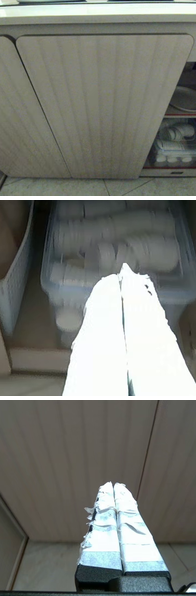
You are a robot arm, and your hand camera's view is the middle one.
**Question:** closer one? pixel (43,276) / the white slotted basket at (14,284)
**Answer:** Pixel (43,276)

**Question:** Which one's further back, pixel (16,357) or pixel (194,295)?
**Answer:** Pixel (16,357)

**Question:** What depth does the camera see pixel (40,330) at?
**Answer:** 0.771 m

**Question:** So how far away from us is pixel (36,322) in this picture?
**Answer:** 0.784 m

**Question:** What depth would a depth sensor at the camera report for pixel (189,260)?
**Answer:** 0.656 m

